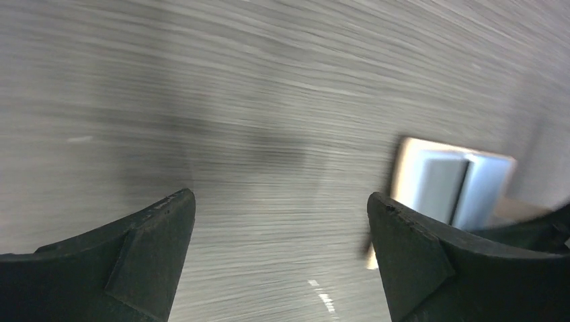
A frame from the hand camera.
Looking at this photo, what's the depth of the holder seen at (450,188)? Use meters. A rough figure will do. -> Its depth is about 0.24 metres.
How far away from the viewer does the point at (411,158) sit? Use meters. A rough figure will do. -> 0.21 metres or so.
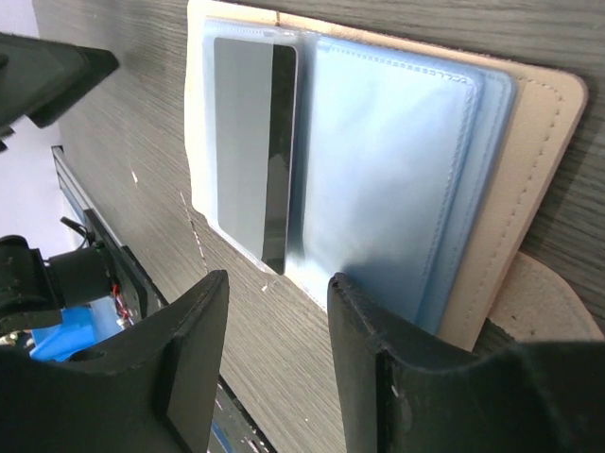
Looking at this photo, what's the depth of the dark credit card seen at (252,142)? Use meters. A rough figure will do. -> Its depth is about 0.15 metres.
How far away from the viewer does the point at (408,217) sit? Use meters. A rough figure will do. -> 0.11 metres or so.
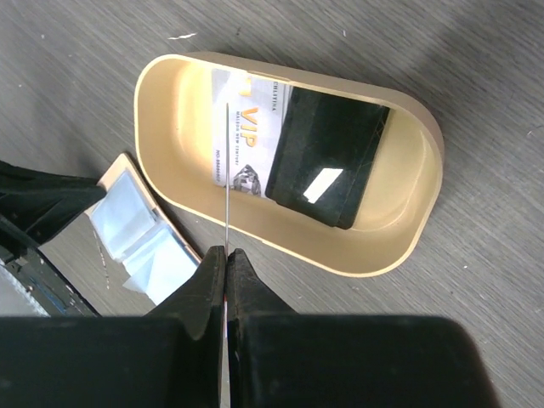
Looking at this photo, what's the depth of the oval cream tray seen at (421,183)? Use meters. A rough figure will do. -> Its depth is about 0.22 metres.
How far away from the viewer does the thin credit card seen at (226,170) sit? Use meters. A rough figure will do. -> 0.27 metres or so.
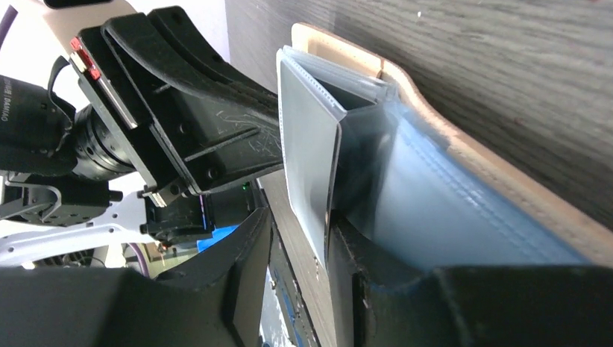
Looking at this photo, what's the depth of the pale card seen at (306,143)? Use meters. A rough figure will do. -> Its depth is about 0.12 metres.
How far away from the viewer does the point at (324,160) sit? Use meters. A rough figure will do. -> 0.11 metres or so.
